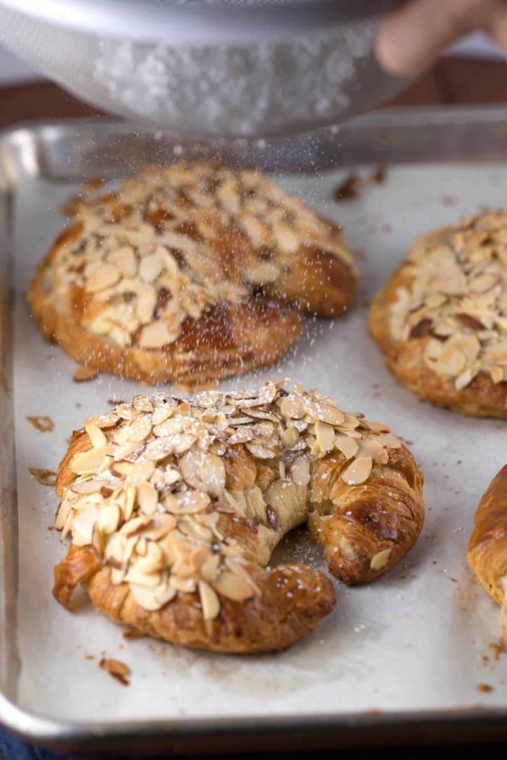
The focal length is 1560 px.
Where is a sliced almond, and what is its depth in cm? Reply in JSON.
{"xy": [213, 475], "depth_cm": 56.7}
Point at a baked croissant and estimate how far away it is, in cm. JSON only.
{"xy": [231, 512], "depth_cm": 55.8}
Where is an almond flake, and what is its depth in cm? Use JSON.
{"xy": [153, 594], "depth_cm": 53.3}
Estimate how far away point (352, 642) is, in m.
0.550
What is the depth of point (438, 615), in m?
0.563
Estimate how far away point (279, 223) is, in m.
0.719
